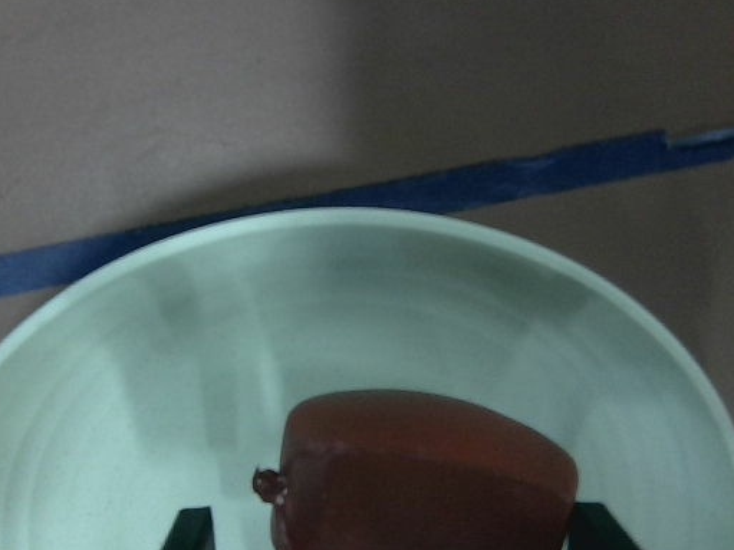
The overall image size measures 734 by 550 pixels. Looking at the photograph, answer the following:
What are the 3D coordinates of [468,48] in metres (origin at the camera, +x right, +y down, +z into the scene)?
(0.022, -0.049, 0.147)

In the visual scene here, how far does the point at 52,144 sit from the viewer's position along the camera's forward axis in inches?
5.69

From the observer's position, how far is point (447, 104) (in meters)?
0.150

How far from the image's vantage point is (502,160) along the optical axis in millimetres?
155

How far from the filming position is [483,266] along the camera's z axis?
0.142 metres

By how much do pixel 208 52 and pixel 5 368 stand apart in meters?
0.078

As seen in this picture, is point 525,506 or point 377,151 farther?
point 377,151

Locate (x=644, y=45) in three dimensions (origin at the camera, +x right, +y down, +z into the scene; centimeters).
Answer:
(6.1, -5.0, 15.0)

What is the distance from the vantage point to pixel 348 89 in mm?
147

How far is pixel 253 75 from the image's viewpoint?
144 mm

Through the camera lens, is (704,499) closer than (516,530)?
No

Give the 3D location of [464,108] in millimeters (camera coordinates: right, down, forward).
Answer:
(22, -37, 151)

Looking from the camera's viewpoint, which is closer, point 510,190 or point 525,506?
point 525,506

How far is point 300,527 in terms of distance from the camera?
127mm

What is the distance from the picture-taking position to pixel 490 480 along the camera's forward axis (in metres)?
0.124

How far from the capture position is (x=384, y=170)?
153mm

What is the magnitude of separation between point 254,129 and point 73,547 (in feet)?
0.381

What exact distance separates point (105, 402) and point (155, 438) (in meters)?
0.016

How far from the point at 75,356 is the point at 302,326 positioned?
5.1 cm

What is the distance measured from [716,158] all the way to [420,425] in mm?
95

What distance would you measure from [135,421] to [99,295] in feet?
0.145
